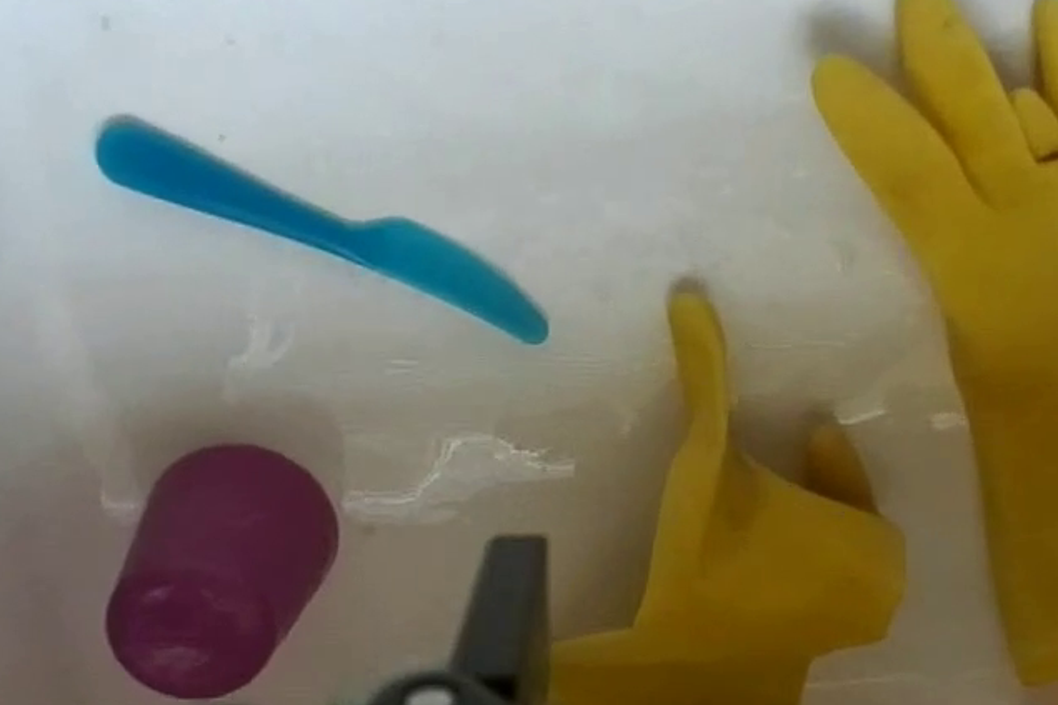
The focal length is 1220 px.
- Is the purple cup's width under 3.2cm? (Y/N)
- N
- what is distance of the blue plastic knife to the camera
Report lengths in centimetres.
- 45.0cm
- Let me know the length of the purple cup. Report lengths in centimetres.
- 10.2cm
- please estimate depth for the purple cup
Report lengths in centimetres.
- 42.2cm
